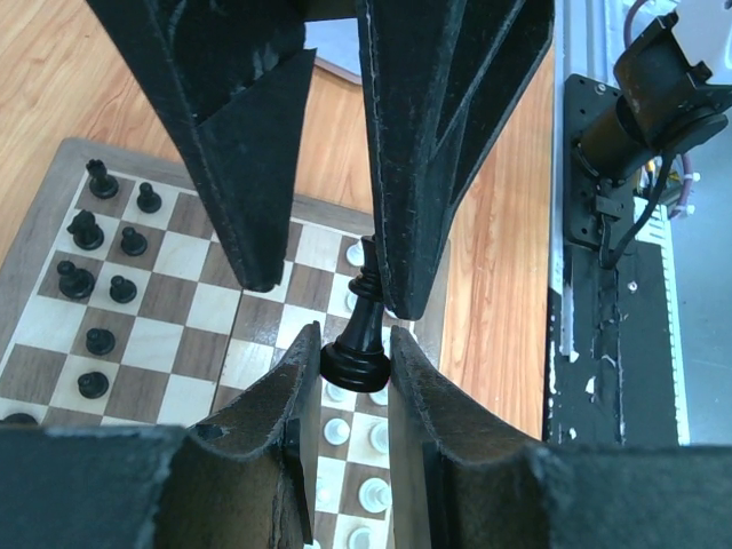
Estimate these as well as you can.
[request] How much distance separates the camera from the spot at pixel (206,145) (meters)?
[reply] 0.102 m
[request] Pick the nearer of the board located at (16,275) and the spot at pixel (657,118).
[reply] the board located at (16,275)
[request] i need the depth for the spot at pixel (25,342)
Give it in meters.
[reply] 0.286 m
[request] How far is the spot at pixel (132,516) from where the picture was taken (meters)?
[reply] 0.030 m
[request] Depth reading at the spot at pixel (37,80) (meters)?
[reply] 0.372 m
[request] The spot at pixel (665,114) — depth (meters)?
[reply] 0.371 m
